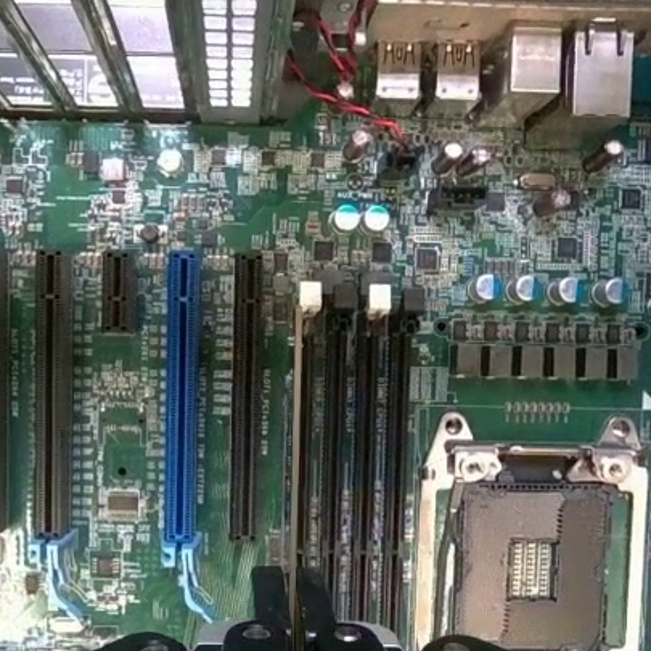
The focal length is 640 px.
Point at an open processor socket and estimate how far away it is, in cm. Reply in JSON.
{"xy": [531, 565], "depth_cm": 20.7}
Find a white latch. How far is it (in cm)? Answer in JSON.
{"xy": [307, 294], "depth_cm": 18.6}
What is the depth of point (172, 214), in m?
0.202
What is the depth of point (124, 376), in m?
0.204
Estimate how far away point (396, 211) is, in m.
0.203
